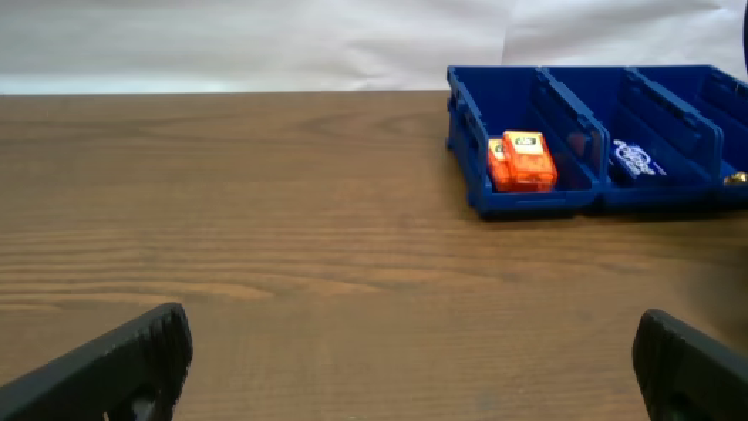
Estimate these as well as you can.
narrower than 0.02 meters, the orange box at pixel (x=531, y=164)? No.
